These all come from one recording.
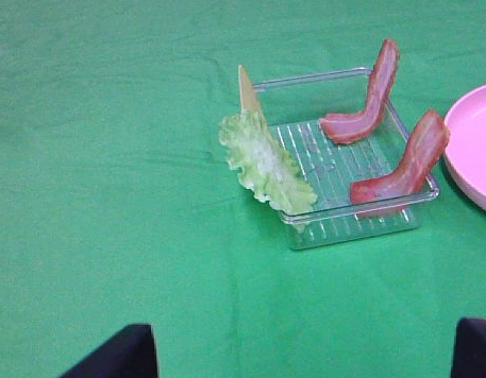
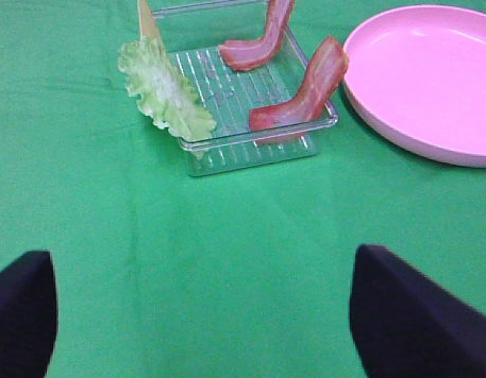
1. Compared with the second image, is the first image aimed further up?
yes
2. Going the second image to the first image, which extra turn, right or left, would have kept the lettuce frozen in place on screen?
right
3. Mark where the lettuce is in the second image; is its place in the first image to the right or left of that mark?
right
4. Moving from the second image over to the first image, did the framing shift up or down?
up
